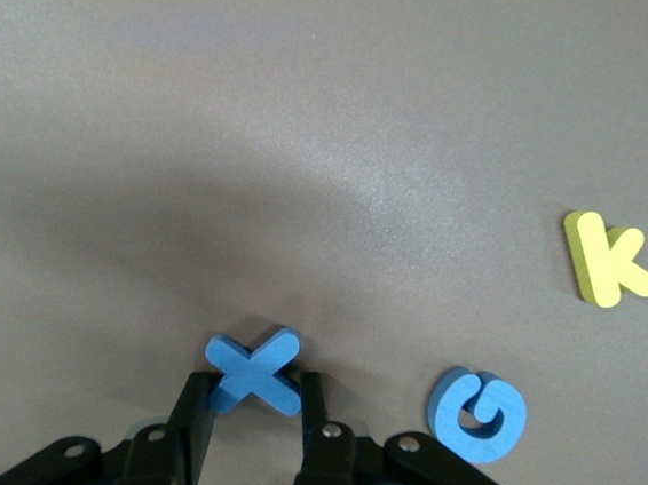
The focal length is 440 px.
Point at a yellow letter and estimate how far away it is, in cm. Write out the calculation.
Position in the image: (603, 254)
Edges: (600, 216), (620, 296)
Span in pixels = sqrt((620 - 600)^2 + (296 - 216)^2) = 82 px
Real span: about 2.8 cm
Distance from the camera = focal length * real span / span in pixels = 440 * 2.8 / 82 = 15.0 cm
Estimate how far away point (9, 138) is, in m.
0.15
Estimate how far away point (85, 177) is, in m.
0.15
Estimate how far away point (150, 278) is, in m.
0.15
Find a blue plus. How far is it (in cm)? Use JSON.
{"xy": [252, 372], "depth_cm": 14.5}
